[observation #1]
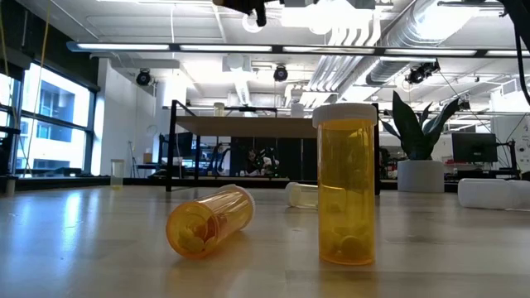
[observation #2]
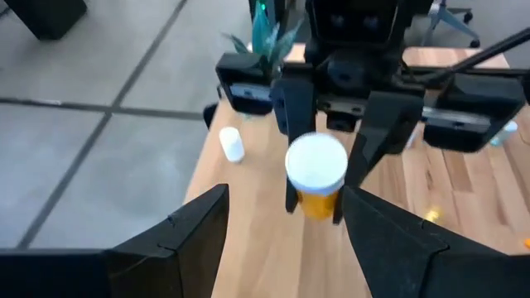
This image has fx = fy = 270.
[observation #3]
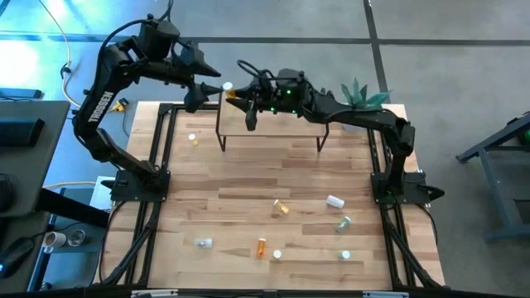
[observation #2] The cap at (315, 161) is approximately 2.6 centimetres in width.
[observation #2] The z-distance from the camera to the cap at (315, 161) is 11.4 centimetres.
